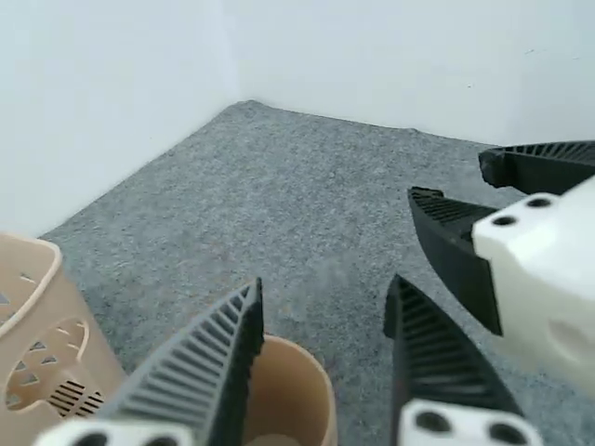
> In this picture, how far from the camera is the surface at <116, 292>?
39.9 cm
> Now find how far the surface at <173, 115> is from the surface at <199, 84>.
7.1 cm
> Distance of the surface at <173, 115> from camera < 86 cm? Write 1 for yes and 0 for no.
1
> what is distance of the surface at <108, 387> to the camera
25.0 cm
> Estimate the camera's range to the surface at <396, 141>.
57.5 cm
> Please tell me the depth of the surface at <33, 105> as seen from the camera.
43.7 cm
